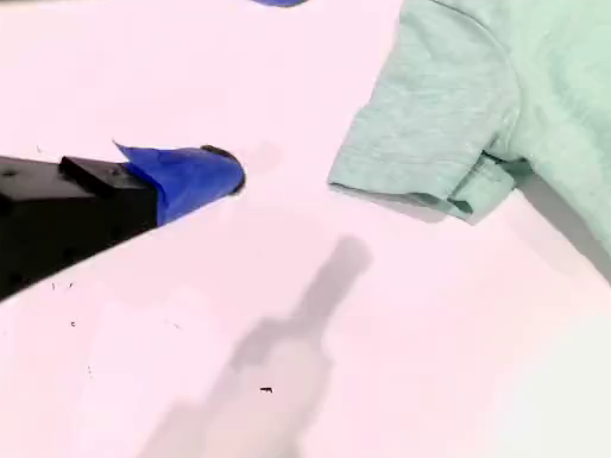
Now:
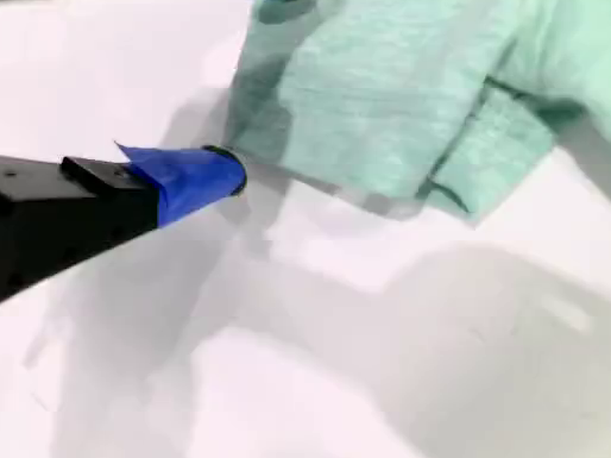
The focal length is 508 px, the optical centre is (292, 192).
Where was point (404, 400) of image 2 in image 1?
[424, 291]
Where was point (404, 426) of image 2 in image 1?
[422, 306]
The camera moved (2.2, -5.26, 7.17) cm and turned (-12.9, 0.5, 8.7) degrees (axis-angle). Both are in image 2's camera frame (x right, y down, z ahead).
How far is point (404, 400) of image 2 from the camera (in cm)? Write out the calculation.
Match in image 1: (424, 291)
Lens distortion: too large to triangulate
Depth: about 9.8 cm
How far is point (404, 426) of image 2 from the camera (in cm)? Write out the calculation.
Match in image 1: (422, 306)
Lens distortion: too large to triangulate
Depth: about 9.8 cm
